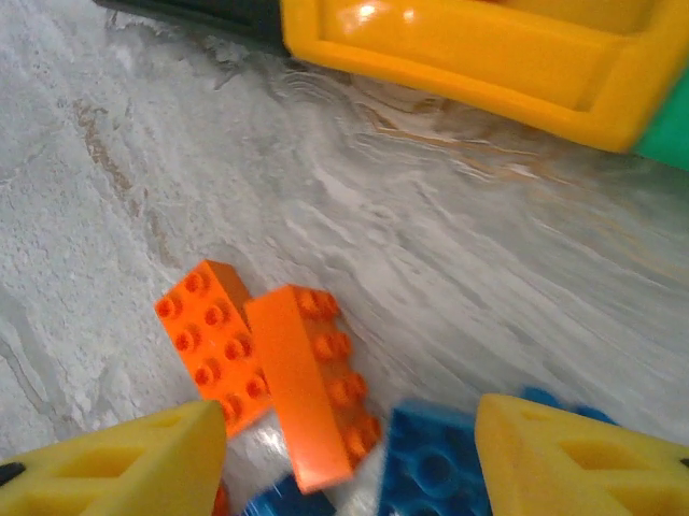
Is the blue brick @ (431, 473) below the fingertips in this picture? Yes
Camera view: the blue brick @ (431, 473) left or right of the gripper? Right
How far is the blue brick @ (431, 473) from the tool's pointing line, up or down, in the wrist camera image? Down 4.3 cm
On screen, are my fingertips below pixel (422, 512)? No
